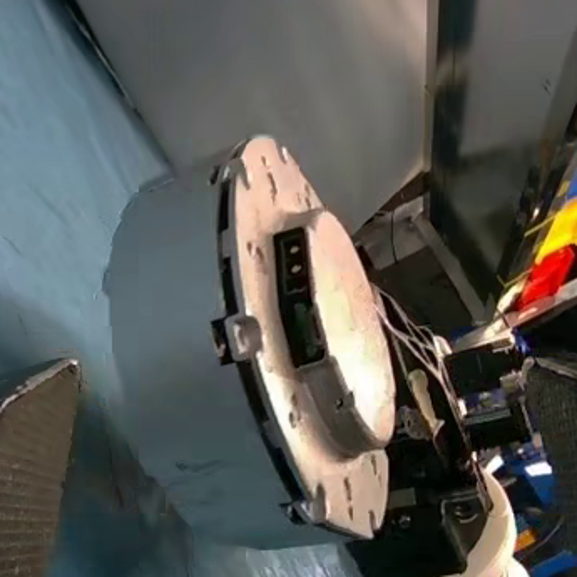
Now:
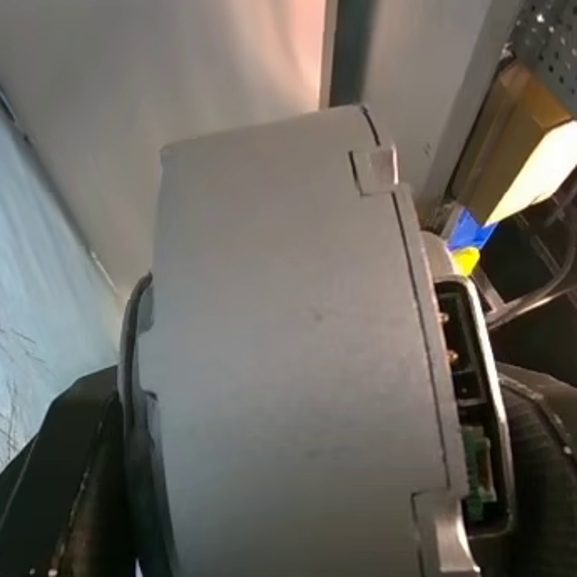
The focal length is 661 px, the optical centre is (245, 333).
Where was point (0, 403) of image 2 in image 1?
hidden
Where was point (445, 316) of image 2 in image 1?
moved
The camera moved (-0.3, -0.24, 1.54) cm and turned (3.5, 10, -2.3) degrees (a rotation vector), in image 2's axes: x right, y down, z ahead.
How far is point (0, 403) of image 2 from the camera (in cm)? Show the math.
In image 1: hidden, so can't triangulate
Depth ~ 23.8 cm
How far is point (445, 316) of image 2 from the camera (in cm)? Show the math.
In image 1: it moved, so can't triangulate
Depth ~ 8.2 cm
